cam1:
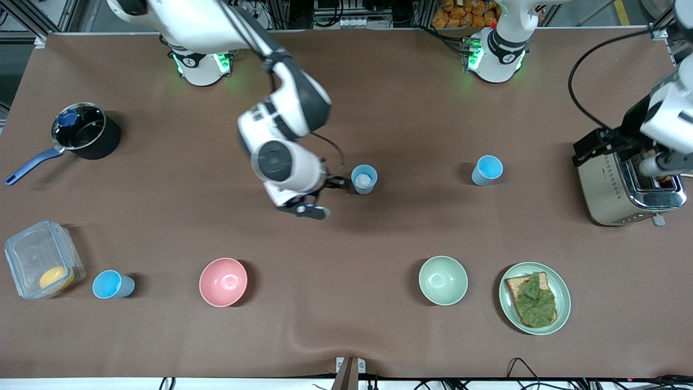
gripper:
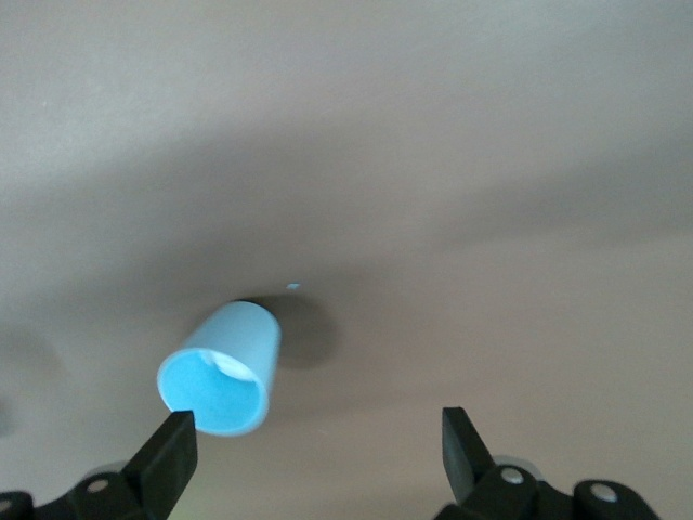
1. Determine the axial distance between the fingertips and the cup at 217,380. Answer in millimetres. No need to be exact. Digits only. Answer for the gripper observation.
146
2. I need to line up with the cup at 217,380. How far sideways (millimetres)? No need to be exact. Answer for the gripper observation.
87 left
